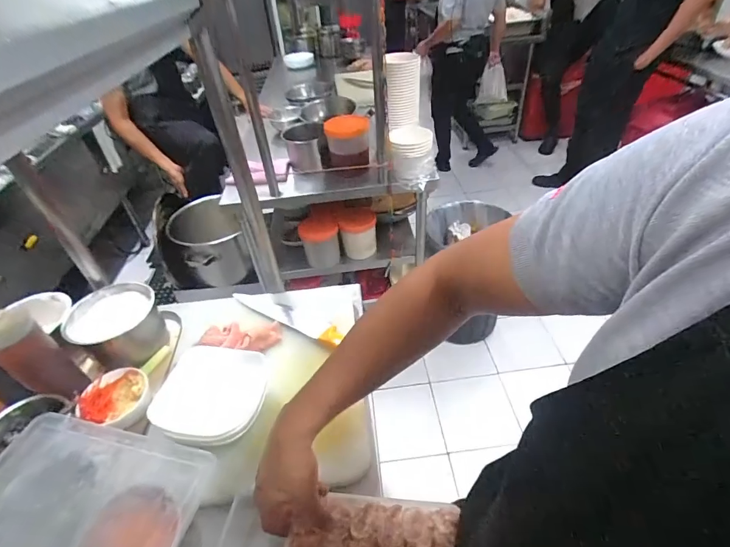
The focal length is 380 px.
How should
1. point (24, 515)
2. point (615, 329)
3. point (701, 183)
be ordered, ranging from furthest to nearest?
point (24, 515)
point (615, 329)
point (701, 183)

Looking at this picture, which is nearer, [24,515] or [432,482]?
[24,515]

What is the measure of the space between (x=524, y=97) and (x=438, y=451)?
2.18m

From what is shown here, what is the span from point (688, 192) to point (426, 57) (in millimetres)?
2024

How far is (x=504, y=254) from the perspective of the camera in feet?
1.20

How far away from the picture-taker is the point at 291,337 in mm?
696

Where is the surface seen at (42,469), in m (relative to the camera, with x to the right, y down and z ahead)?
(-0.414, 0.252, 0.487)

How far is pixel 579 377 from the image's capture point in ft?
0.77

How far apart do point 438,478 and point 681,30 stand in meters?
2.04

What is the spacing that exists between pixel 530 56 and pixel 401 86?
152.8 cm

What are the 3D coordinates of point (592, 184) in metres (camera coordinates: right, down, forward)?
(0.151, -0.059, 0.250)

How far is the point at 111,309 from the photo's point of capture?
2.368ft

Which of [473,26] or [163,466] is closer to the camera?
[163,466]

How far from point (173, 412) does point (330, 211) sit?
3.190 ft

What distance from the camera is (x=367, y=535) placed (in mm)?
452

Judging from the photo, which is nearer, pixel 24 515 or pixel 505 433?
pixel 24 515

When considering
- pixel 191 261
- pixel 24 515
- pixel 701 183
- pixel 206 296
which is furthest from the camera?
pixel 206 296

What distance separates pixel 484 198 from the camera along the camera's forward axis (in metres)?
2.40

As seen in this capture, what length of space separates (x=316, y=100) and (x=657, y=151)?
1.48 metres

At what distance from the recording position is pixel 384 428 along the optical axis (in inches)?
56.63

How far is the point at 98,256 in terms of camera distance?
7.452 ft

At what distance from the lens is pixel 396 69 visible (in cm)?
112.8

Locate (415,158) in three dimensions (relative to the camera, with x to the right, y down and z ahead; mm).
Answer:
(148, -339, 1115)
